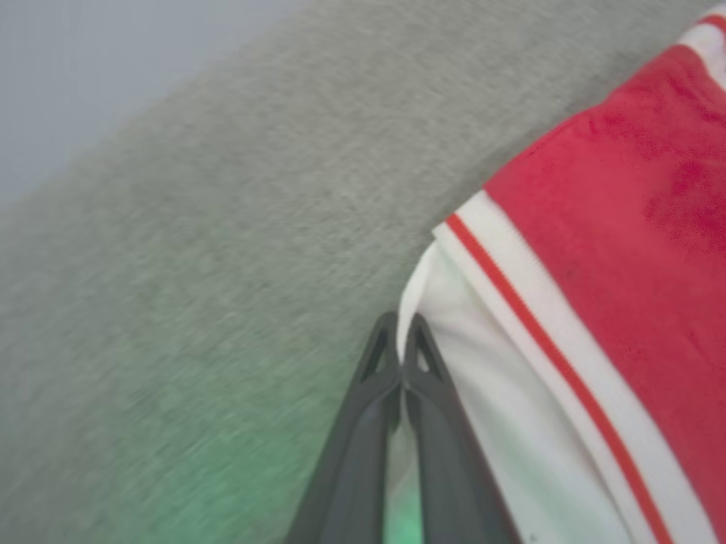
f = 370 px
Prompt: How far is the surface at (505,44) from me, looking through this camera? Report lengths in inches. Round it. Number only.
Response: 6

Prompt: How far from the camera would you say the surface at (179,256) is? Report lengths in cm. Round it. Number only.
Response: 13

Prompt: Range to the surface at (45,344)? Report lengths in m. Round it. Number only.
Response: 0.13

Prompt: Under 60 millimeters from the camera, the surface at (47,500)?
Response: no

